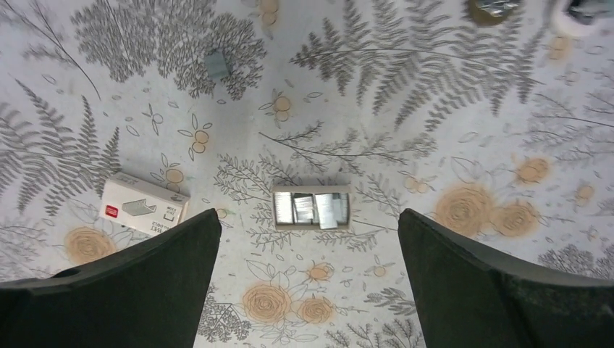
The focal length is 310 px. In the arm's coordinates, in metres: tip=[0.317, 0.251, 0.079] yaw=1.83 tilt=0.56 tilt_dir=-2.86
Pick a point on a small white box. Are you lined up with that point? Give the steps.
Small white box: at (141, 206)
Spot straight below the gripper: (311, 169)
Gap right in the image ≈ -0.118 m
Gap up in the image ≈ -0.020 m
Image right, in the arm's axes = (cos(yaw), sin(yaw)) = (cos(1.83), sin(1.83)) = (-0.256, 0.967)
Image up, in the arm's axes = (-sin(yaw), cos(yaw)) = (-0.967, -0.256)
Move = gap right * image right + gap up * image up = -0.118 * (-0.256, 0.967) + (-0.020) * (-0.967, -0.256) = (0.050, -0.109) m
New position = tip + move = (0.317, 0.251) + (0.050, -0.109) = (0.367, 0.142) m
Length of the move = sqrt(0.050^2 + (-0.109)^2) = 0.120 m
Lined up (within 0.02 m)? 0.120 >= 0.02, so no
